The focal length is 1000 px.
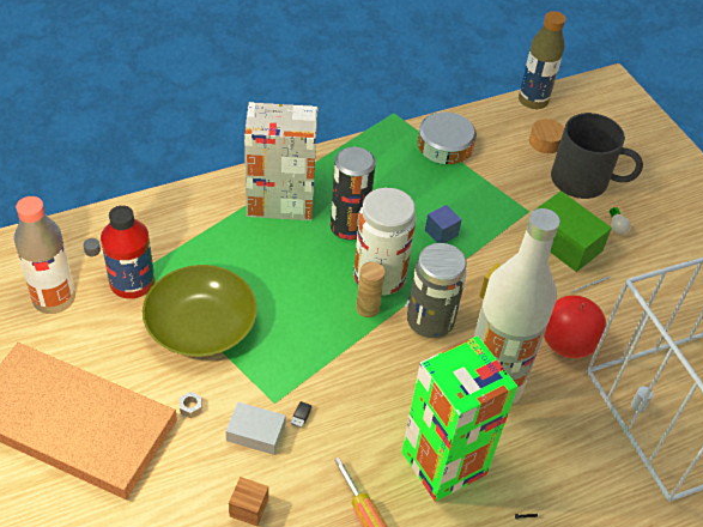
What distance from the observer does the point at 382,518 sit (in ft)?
3.648

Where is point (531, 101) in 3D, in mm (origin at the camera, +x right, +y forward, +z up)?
(280, 1576, 253)

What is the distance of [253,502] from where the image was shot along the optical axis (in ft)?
3.584

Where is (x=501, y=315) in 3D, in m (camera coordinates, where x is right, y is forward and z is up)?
(0.163, 1.100, -0.057)

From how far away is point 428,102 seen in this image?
8.804 ft

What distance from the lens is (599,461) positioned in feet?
3.912

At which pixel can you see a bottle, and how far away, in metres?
[543,62], 1.516 metres

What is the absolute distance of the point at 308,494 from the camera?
1.140 m

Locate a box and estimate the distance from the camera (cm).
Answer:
(456, 417), 100.6 cm

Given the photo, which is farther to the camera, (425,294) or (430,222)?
(430,222)

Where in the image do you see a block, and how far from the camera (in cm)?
(248, 501), 109.3 cm

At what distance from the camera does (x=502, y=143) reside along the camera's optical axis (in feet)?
5.026

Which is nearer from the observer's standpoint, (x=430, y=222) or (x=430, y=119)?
(x=430, y=222)

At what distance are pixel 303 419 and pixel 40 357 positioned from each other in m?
0.327

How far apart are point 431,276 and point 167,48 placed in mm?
1782

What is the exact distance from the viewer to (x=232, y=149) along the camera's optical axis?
2524mm

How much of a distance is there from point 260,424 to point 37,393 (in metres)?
0.265

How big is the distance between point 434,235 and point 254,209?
25.1 cm

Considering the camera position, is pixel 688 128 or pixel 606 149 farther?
pixel 688 128

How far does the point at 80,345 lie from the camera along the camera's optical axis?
124.8cm
